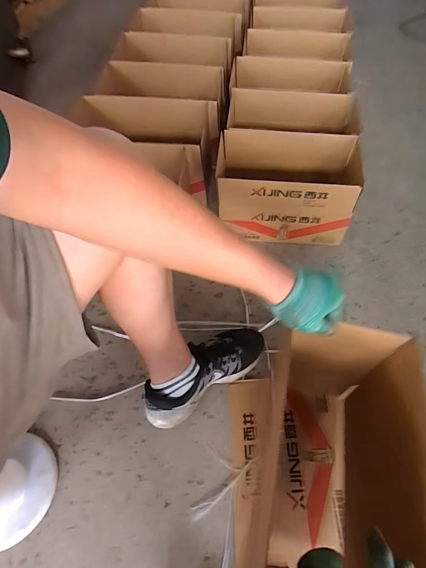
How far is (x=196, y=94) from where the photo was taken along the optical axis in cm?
103.8

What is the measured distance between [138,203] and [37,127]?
91 millimetres

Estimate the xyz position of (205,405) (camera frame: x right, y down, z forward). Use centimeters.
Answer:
(-1.3, 26.4, 72.1)

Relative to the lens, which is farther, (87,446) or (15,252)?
(87,446)

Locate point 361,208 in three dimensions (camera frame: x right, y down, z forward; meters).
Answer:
(0.442, -0.221, 0.954)

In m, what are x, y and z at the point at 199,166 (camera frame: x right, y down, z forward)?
(-0.028, -0.295, 0.869)

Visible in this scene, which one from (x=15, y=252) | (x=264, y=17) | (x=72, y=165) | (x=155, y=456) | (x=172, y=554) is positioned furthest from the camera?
(x=264, y=17)

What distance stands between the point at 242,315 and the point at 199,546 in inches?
18.42

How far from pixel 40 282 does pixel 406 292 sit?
32.73 inches

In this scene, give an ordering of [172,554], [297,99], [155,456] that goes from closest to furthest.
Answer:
[172,554] → [155,456] → [297,99]

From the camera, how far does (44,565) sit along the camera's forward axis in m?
0.600

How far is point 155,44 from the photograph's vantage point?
1.158m

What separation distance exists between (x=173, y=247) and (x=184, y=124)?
79.5cm

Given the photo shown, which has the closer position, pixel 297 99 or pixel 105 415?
pixel 105 415

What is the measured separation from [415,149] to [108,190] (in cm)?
123.2

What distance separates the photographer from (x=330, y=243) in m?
0.919

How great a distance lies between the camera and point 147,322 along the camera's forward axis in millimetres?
532

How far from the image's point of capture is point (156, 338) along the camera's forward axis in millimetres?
559

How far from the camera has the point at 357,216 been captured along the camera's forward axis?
3.152 feet

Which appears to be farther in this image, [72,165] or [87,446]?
[87,446]

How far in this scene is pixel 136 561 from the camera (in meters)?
0.587

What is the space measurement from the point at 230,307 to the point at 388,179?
2.245ft

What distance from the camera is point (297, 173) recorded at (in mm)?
931
